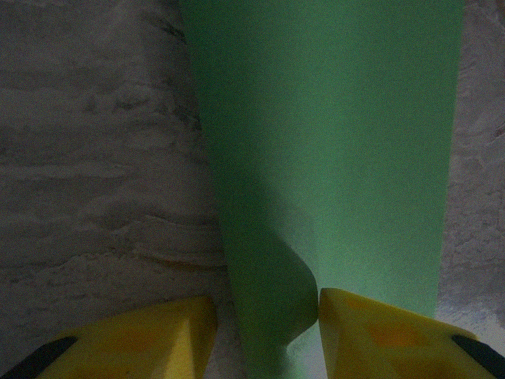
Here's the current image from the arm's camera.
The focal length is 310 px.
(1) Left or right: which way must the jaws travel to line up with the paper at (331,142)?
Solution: right
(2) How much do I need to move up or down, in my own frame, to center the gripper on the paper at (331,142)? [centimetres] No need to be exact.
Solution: 5 up
